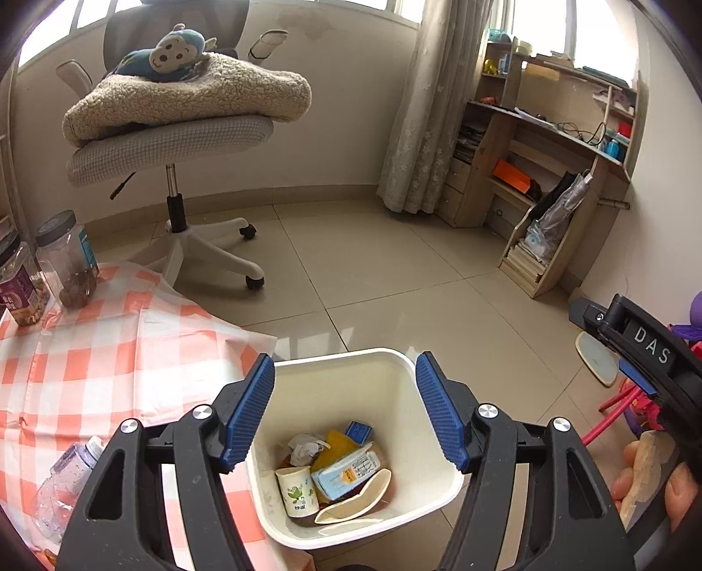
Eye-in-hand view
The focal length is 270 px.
<question>What is the distance between the camera and the blue milk carton @ <347, 472>? Roughly is fine. Tell me briefly.</question>
<answer>About 353 millimetres from the camera.</answer>
<question>Which is nearer in depth, the point at <193, 149> or the paper cup @ <297, 490>? Tell me briefly.</question>
<answer>Closer: the paper cup @ <297, 490></answer>
<question>Range to the grey office chair @ <176, 136>? Roughly is fine. Tell me briefly.</question>
<answer>Estimated at 353 millimetres.</answer>
<question>Is the point at <265, 388> in front of the point at <417, 126>, as seen from the camera? Yes or no?</question>
<answer>Yes.</answer>
<question>How far away does the point at <339, 174> sit from the point where this was shot? Roughly is fine. Tell me briefly.</question>
<answer>Close to 1319 millimetres.</answer>
